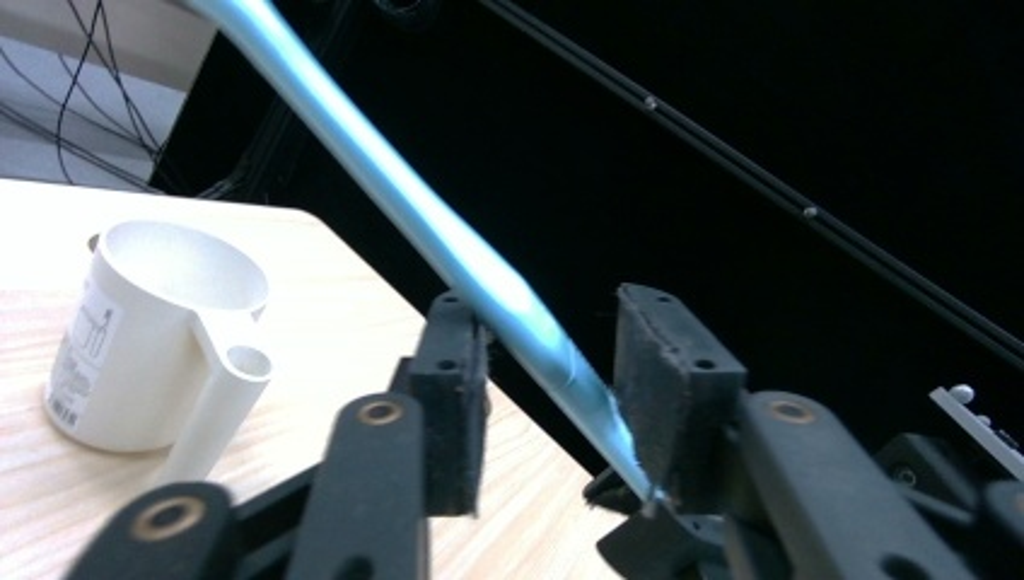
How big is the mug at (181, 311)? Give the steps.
Real span: about 11.2 cm
Endpoints: (133, 450), (208, 236)
Apparent span = sqrt((208 - 133)^2 + (450 - 236)^2) = 227 px
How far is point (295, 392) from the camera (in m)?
0.365
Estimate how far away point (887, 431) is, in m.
0.944
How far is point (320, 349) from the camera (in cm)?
42.1
